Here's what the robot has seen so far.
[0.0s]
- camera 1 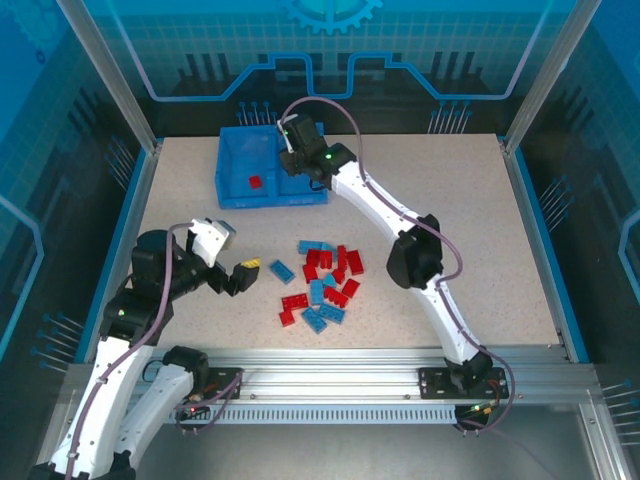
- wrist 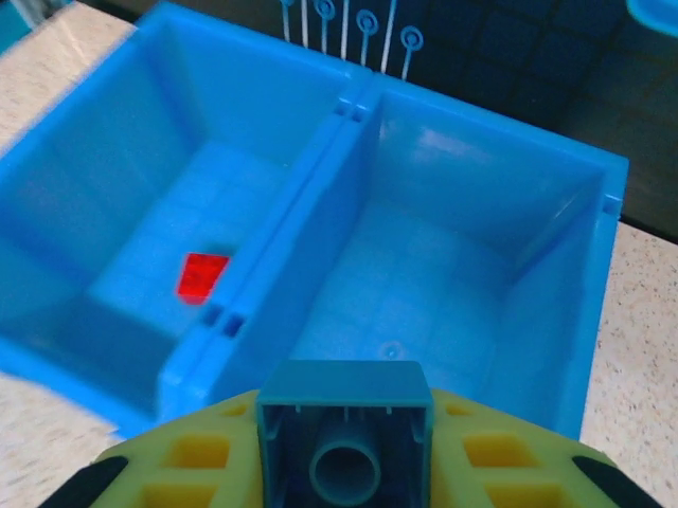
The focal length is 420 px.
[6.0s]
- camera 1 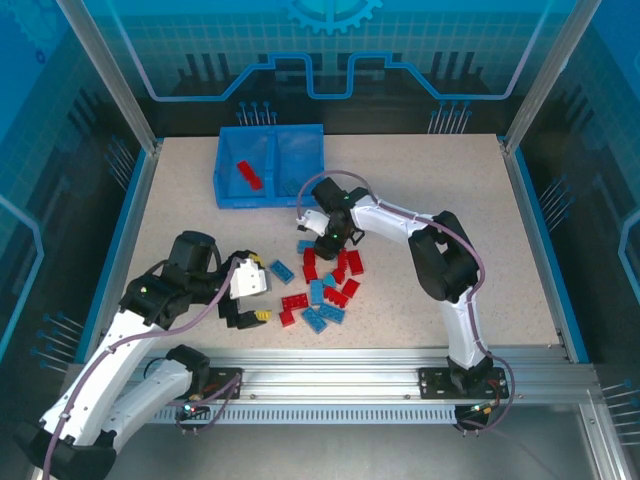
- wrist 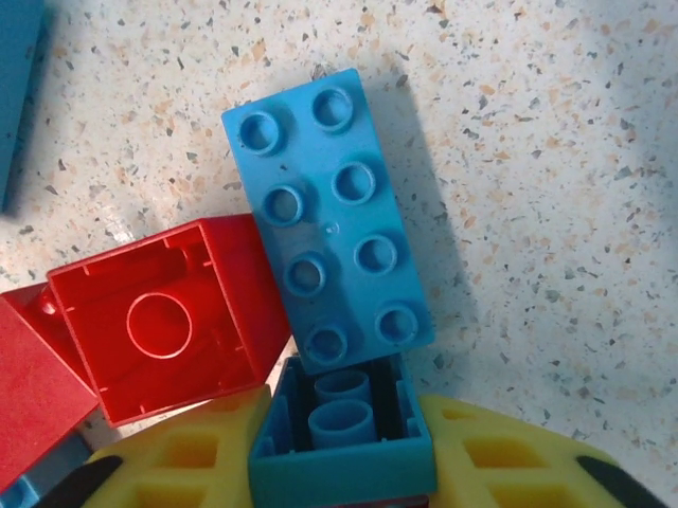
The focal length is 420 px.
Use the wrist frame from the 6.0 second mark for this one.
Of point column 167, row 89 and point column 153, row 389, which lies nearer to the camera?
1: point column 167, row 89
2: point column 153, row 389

2

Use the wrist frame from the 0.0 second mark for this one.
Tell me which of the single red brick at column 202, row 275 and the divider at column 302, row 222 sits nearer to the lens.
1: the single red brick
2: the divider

2

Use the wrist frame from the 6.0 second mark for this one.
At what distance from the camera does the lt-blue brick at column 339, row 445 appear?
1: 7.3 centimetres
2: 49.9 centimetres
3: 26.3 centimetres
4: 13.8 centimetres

1

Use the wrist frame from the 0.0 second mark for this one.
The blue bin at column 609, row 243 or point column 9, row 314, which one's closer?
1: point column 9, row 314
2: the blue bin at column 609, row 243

2

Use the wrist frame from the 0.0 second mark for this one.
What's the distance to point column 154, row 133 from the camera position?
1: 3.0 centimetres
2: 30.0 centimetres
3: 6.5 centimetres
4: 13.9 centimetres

2

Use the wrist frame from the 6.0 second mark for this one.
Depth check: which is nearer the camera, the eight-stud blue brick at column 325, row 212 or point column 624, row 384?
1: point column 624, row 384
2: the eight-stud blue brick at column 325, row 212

2

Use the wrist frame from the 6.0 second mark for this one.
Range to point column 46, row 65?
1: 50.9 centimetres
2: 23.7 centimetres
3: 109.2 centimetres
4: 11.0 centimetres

4

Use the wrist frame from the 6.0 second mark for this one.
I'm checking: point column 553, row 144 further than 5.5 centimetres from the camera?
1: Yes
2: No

1

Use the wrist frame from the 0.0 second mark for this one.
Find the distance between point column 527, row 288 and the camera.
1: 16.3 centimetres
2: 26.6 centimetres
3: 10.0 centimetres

2

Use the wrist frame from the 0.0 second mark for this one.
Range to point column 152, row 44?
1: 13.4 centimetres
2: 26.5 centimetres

2

